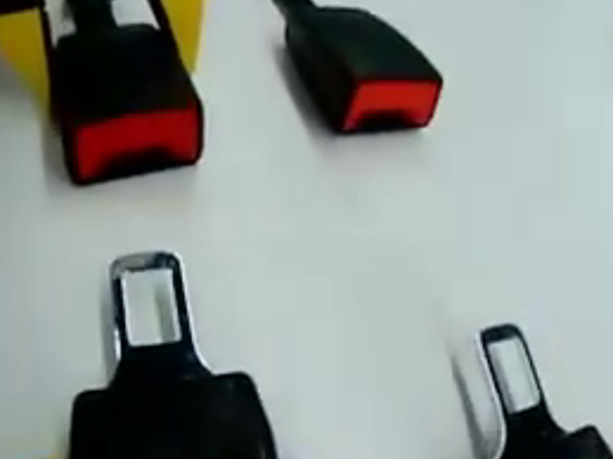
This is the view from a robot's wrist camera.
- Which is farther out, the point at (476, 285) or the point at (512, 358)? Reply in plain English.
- Probably the point at (476, 285).
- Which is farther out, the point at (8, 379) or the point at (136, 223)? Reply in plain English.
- The point at (136, 223) is the farther one.
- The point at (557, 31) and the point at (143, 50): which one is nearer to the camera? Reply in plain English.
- The point at (143, 50) is the nearer one.
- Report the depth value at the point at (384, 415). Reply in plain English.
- The depth is 14.3 centimetres.
